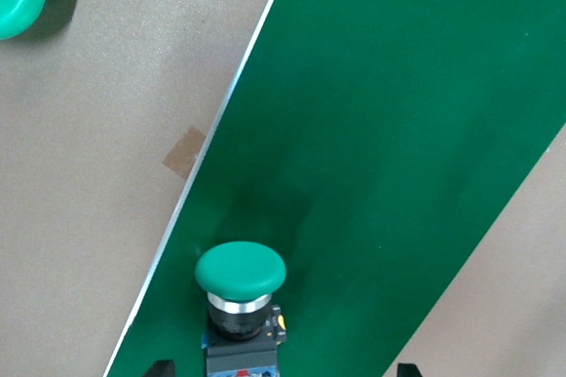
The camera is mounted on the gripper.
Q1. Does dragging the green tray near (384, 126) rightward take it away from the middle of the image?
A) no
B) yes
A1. B

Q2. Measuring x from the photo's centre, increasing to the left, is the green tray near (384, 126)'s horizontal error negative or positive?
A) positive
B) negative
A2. B

